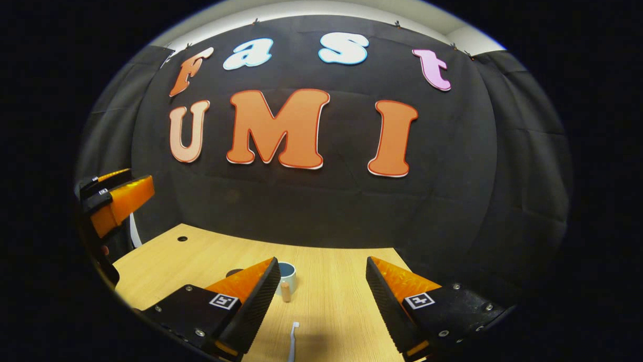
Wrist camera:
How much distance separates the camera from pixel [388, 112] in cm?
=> Roughly 51.8 cm.
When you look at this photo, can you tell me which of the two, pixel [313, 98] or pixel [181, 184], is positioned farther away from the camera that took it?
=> The more distant is pixel [181, 184].
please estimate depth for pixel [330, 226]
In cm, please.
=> 63.4 cm.
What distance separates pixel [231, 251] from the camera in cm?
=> Depth: 54.9 cm.
